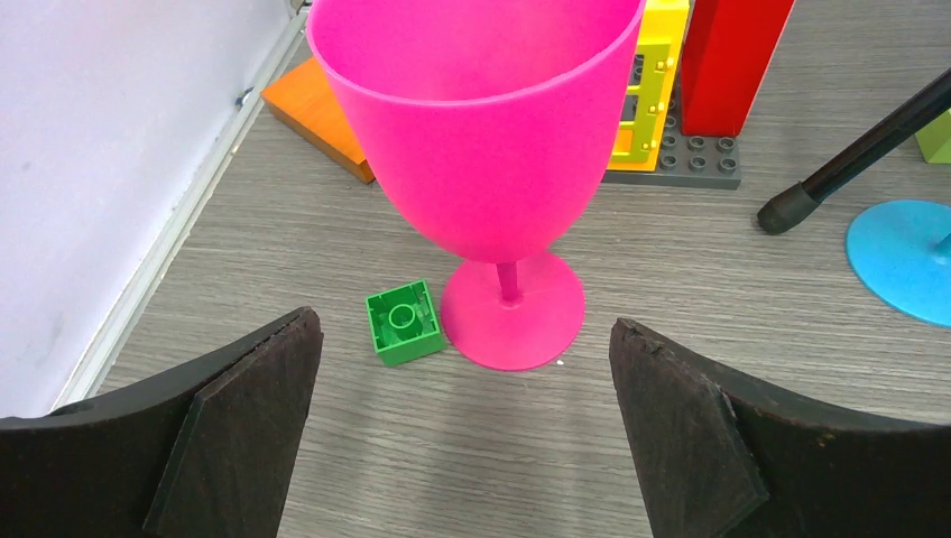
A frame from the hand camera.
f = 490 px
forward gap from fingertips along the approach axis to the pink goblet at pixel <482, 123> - 0.8 cm
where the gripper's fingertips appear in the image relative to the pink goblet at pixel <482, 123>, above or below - below
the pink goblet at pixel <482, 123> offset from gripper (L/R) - 0.5 cm right
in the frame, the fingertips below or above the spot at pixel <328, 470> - above
